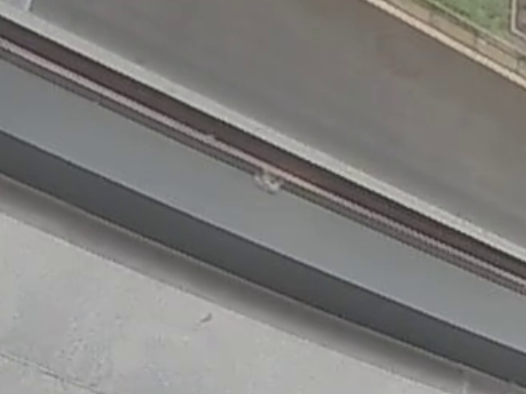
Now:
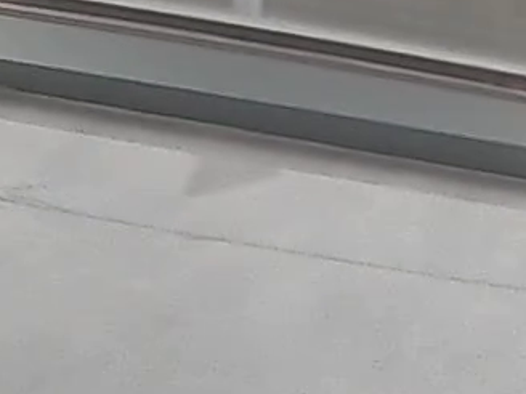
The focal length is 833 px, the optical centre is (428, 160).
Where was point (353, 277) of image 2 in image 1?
out of view
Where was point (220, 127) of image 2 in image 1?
out of view
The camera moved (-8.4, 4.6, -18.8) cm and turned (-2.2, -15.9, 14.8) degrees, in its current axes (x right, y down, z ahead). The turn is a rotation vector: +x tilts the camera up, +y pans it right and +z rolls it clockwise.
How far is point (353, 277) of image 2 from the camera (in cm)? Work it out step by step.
Same point in image 1: out of view, so can't triangulate
Depth by eye ≈ 70.2 cm
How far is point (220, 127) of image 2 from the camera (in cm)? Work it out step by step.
Same point in image 1: out of view, so can't triangulate
Depth by eye ≈ 77.2 cm
